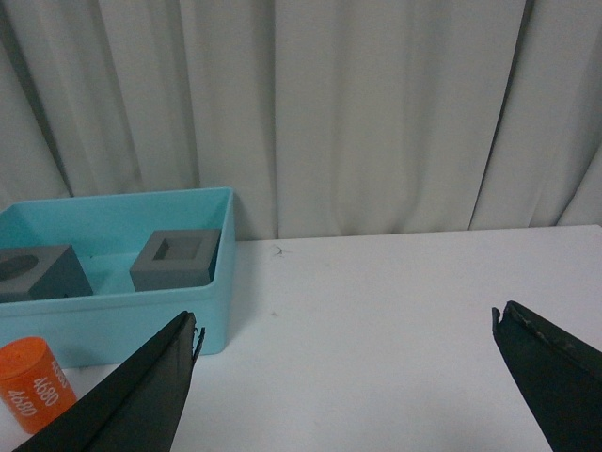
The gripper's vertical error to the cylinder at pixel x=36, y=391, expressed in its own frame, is 211 millimeters down.
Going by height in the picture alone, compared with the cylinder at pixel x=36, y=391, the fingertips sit higher.
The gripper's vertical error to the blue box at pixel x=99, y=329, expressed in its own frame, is 205 millimeters down.
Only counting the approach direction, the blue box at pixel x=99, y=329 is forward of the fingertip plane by 199 millimeters.
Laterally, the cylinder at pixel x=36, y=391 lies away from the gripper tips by 238 millimeters to the left.
